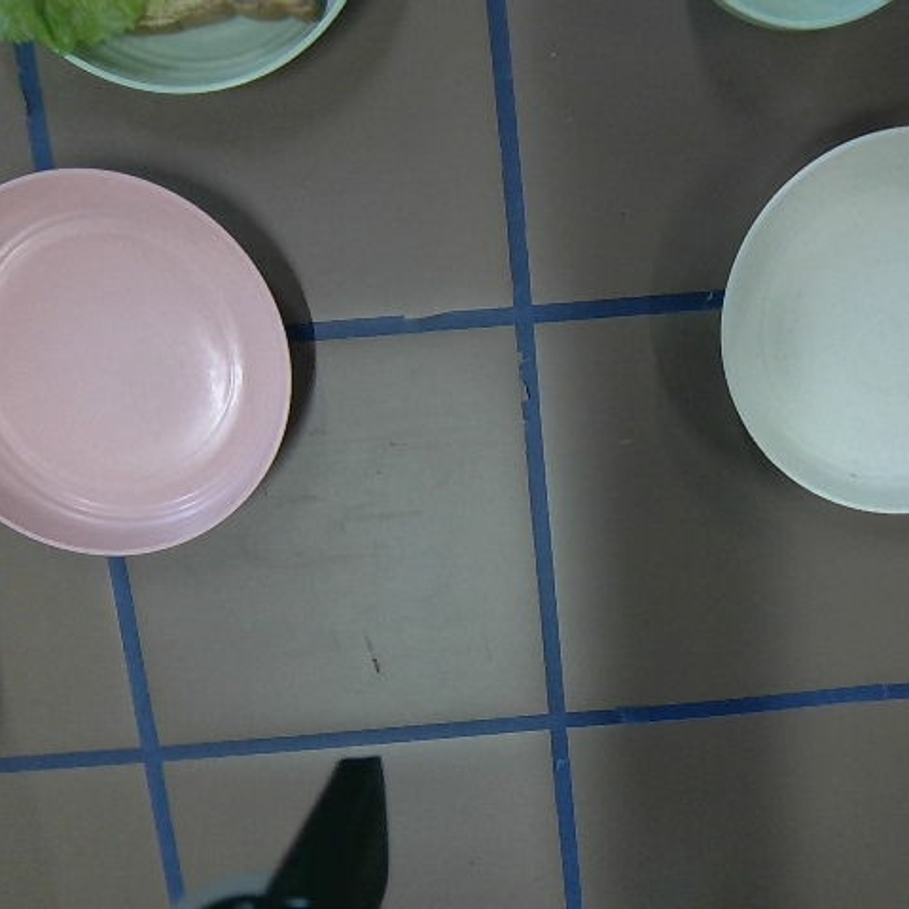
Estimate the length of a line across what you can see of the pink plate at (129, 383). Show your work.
True size ~ 19.8 cm
Edges: (128, 177), (128, 553)
Apparent size = 553 - 177 = 376 px
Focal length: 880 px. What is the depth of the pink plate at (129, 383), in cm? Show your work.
Distance = focal length * true size / apparent size = 880 * 19.8 / 376 = 46.3 cm
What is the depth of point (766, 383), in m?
0.473
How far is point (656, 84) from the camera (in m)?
0.458
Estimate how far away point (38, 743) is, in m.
0.517
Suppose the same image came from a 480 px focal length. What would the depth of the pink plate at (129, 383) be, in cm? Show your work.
Distance = focal length * true size / apparent size = 480 * 19.8 / 376 = 25.3 cm
